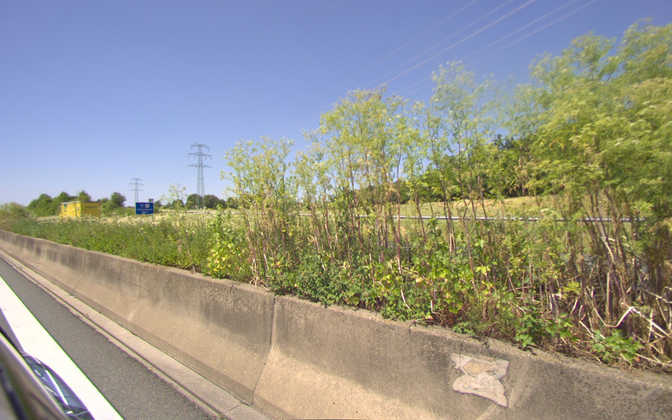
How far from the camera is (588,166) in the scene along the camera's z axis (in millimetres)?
2049

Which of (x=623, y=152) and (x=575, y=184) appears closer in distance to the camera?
(x=623, y=152)

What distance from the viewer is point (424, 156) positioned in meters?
2.43

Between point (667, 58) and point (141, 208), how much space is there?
6666 cm

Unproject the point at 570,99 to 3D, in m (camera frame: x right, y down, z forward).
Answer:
(1.55, -0.69, 2.27)

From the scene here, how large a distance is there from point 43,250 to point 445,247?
11.3m

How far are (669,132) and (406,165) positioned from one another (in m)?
1.44

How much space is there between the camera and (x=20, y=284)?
7.87m

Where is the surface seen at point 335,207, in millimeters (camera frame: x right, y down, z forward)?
(44, -8, 3077)

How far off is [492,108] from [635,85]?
68 centimetres

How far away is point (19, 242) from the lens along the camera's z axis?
43.9 feet

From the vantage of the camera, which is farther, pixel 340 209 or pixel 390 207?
pixel 340 209

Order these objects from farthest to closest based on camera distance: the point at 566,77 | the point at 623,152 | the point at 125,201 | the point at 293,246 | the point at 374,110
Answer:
the point at 125,201, the point at 293,246, the point at 374,110, the point at 566,77, the point at 623,152

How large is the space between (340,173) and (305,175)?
703mm

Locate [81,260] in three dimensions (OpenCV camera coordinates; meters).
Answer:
(-5.09, 1.03, 7.11)

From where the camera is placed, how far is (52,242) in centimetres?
973

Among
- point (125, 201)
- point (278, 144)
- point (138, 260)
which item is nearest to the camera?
point (278, 144)

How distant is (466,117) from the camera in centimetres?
219

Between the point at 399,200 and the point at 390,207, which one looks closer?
the point at 399,200

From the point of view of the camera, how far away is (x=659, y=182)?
1627 mm

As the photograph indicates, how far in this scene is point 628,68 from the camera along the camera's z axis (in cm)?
236

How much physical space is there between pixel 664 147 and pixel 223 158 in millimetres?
3341

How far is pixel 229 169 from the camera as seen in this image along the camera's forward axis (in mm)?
3710
